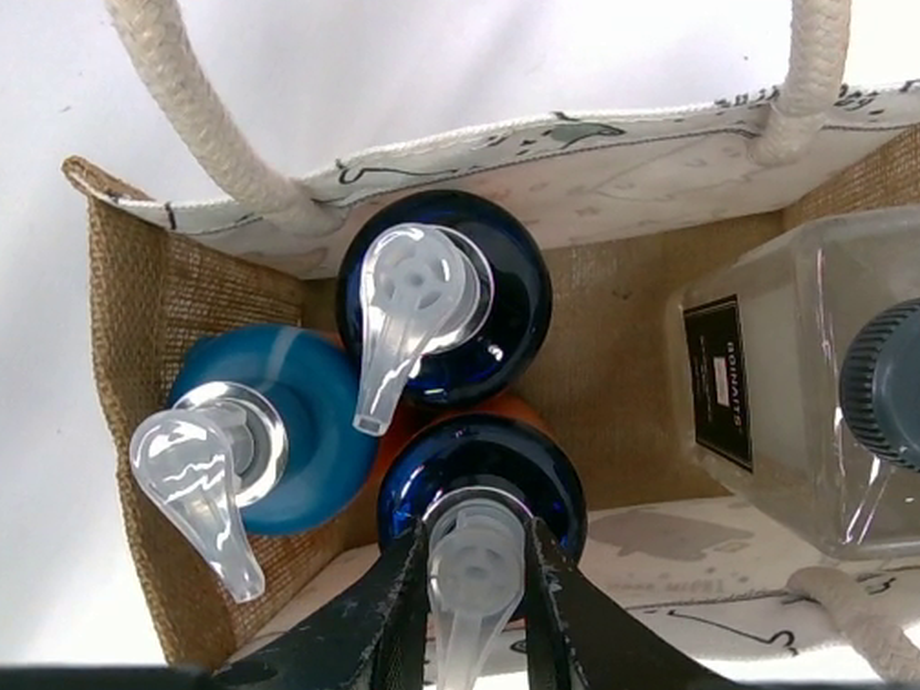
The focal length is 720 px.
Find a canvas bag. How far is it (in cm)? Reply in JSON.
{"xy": [763, 161], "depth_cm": 16.9}
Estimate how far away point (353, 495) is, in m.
0.188
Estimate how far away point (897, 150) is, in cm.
19.2
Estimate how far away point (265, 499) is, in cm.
17.6
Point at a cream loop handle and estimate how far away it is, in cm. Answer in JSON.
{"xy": [148, 15], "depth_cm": 10.6}
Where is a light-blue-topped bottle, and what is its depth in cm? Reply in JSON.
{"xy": [258, 451], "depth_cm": 14.7}
